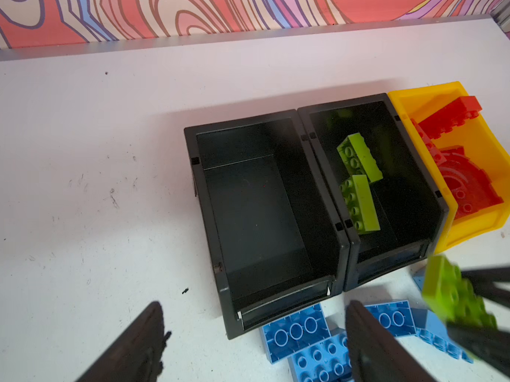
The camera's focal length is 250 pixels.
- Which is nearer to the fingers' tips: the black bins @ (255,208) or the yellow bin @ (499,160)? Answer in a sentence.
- In the comparison of the black bins @ (255,208) and the yellow bin @ (499,160), the gripper's nearest is the black bins.
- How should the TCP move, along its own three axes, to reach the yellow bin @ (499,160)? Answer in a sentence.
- In the end effector's own frame, reaching the yellow bin @ (499,160) takes a move of 30.0 cm right, 3.1 cm down and 21.2 cm forward.
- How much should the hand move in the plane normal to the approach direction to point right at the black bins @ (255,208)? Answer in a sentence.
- In the gripper frame, pointing the fingers straight at the black bins @ (255,208) calls for a shift of 0.4 cm right and 7.9 cm down.
